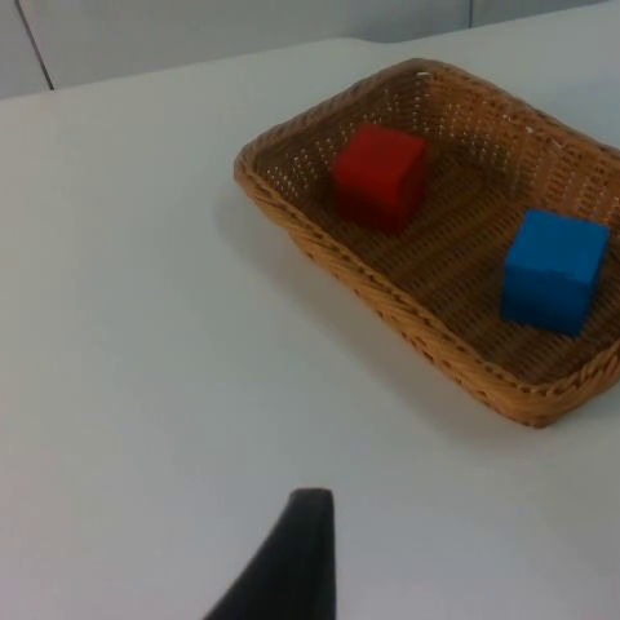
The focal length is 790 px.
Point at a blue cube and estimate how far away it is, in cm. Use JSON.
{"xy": [554, 257], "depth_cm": 46.1}
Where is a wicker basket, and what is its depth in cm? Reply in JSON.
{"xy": [503, 160], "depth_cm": 57.4}
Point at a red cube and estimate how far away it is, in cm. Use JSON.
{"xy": [380, 171], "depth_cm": 52.5}
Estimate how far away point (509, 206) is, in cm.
57.0
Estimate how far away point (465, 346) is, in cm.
42.3
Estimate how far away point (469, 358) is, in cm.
41.7
